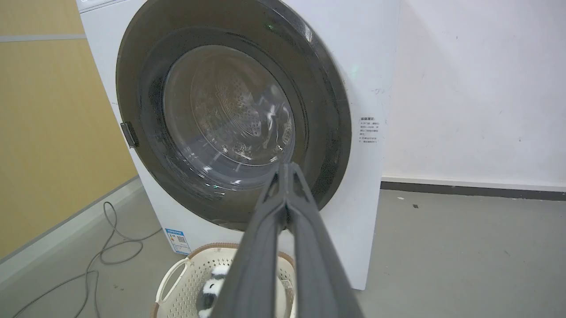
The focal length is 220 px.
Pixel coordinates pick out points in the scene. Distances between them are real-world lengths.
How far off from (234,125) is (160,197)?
1.047 feet

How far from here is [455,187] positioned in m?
0.851

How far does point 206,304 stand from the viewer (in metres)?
0.496

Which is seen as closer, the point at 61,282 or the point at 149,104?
the point at 149,104

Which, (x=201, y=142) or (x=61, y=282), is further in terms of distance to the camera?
(x=61, y=282)

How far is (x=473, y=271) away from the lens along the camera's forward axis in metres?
0.590

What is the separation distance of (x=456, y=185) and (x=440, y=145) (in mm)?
194

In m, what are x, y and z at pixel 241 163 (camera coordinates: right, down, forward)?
(-0.097, 0.011, 0.527)

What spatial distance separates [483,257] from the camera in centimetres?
62.3

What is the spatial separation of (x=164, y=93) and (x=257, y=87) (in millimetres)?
203

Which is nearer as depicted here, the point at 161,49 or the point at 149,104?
the point at 161,49

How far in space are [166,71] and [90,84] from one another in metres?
0.792

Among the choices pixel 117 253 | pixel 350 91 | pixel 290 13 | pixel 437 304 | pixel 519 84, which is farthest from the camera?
pixel 117 253

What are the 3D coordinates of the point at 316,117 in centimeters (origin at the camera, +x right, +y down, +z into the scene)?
(5.7, -6.7, 34.9)

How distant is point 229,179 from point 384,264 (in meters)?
0.530

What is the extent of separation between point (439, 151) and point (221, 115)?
0.805 metres

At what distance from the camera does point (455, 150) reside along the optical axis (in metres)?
0.791

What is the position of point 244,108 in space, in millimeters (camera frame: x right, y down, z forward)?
(-78, -106, 459)

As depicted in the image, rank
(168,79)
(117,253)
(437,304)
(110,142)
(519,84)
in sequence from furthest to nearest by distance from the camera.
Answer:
(110,142)
(117,253)
(519,84)
(437,304)
(168,79)

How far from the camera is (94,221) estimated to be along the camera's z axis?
0.966m

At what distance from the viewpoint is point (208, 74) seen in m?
0.430

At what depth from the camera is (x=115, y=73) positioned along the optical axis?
1.399 ft

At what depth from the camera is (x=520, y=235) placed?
0.671m
